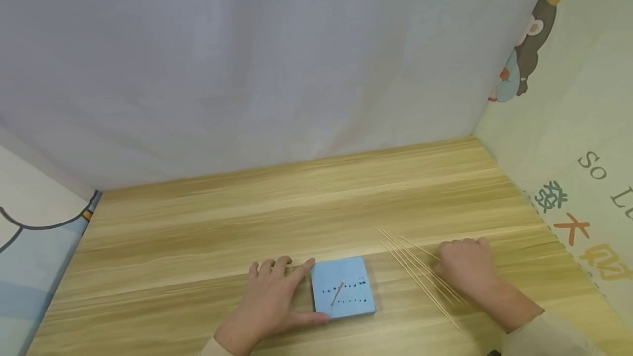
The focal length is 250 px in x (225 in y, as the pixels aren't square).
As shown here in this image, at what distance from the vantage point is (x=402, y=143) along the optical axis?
0.657 meters

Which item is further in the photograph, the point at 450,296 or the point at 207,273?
the point at 207,273

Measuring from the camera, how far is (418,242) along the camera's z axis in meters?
0.506

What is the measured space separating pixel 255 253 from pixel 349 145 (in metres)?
0.363

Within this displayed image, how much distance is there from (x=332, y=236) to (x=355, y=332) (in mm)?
192

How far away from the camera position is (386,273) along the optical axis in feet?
1.571

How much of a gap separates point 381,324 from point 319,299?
0.117 metres

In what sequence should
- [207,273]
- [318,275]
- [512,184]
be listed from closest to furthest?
[318,275], [207,273], [512,184]

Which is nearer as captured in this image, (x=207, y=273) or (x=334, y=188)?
(x=207, y=273)

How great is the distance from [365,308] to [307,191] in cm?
30.5

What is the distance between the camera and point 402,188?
0.583 meters

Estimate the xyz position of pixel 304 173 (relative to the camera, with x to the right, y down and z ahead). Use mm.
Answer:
(-43, -16, 649)

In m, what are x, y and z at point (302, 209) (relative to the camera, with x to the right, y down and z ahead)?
(-0.043, 0.078, 0.583)

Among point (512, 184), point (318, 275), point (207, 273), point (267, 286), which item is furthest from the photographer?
point (512, 184)

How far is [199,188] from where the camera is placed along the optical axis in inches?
25.20

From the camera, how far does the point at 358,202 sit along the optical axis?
1.880ft

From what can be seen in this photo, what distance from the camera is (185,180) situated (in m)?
0.655

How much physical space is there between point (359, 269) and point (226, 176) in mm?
418

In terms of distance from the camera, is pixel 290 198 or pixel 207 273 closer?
pixel 207 273

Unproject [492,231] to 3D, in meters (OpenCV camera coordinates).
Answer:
(0.343, 0.116, 0.504)

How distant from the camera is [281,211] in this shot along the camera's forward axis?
586 mm

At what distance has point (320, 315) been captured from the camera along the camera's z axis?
1.284 feet

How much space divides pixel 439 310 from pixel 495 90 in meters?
0.538
